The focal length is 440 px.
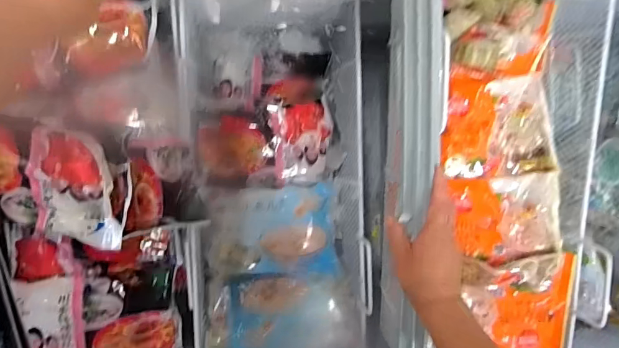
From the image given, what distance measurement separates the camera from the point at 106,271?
639 millimetres

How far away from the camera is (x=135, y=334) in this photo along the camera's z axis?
62.3 cm

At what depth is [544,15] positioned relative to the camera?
2.113ft

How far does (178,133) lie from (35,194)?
192 mm

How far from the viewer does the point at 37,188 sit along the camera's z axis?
0.535 metres

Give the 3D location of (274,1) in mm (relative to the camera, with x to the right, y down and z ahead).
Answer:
(-45, -222, 559)

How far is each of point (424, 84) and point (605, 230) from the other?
0.485 meters

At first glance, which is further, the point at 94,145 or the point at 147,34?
the point at 147,34

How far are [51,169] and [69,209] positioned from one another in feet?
0.173

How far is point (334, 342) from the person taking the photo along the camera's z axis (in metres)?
0.697

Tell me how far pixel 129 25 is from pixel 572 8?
2.026 feet

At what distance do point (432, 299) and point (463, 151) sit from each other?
0.863 ft

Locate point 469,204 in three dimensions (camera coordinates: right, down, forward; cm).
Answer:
(22.7, 4.4, 61.6)

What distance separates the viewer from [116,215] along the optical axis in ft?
1.837

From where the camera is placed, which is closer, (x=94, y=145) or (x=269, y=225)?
(x=94, y=145)

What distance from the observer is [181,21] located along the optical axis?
0.632 m

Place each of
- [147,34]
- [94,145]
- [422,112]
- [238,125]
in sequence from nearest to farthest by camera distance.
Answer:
[422,112]
[94,145]
[147,34]
[238,125]

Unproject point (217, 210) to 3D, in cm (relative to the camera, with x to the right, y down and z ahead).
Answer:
(-14.7, 5.8, 69.8)

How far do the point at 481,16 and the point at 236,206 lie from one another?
1.508 ft

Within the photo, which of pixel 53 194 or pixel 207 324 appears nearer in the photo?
pixel 53 194

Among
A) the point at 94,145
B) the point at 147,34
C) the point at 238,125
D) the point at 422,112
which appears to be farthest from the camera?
the point at 238,125

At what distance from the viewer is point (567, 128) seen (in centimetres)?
74.6

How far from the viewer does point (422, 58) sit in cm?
46.6
